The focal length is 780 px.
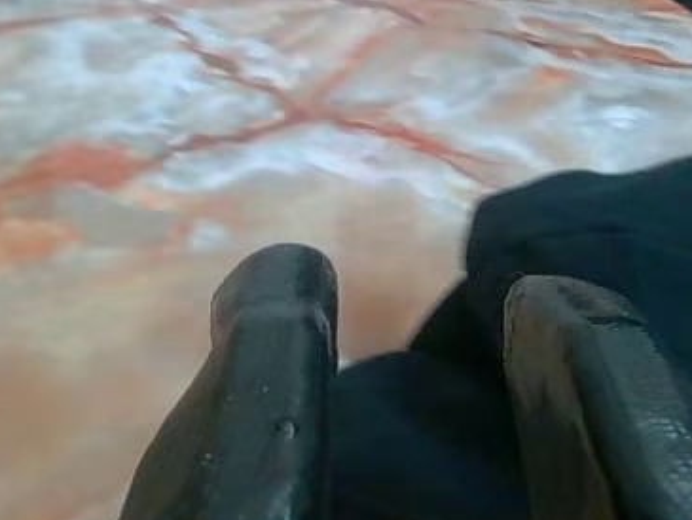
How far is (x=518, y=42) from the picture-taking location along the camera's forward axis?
47.9 centimetres

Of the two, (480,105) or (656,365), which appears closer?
(656,365)

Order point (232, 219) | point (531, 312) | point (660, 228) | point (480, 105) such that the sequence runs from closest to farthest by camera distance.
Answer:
point (531, 312)
point (660, 228)
point (232, 219)
point (480, 105)

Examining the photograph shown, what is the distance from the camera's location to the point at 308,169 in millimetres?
364

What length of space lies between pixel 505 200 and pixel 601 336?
0.099 metres

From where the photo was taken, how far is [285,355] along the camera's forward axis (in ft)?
0.239

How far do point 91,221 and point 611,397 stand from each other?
0.305 meters

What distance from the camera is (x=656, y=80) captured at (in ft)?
1.416

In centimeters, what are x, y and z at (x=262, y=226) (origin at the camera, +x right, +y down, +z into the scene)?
(-3.5, -1.4, 32.9)

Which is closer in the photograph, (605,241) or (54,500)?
(605,241)

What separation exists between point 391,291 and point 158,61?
262 millimetres

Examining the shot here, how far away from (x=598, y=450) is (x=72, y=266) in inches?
11.14

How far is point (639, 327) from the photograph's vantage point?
0.079 metres

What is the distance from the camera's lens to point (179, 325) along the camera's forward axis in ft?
0.935

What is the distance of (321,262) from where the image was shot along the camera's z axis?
0.099m

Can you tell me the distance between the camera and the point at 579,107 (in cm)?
40.8

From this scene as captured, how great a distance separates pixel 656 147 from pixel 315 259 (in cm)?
32.0

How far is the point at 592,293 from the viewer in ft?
0.293

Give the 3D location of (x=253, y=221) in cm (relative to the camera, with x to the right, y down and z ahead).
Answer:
(-4.0, -1.7, 33.3)

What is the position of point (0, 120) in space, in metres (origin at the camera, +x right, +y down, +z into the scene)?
(-0.189, -0.077, 0.420)

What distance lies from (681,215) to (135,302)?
20.7 cm

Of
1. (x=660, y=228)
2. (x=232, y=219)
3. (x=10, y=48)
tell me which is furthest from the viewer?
(x=10, y=48)

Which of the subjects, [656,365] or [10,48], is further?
[10,48]
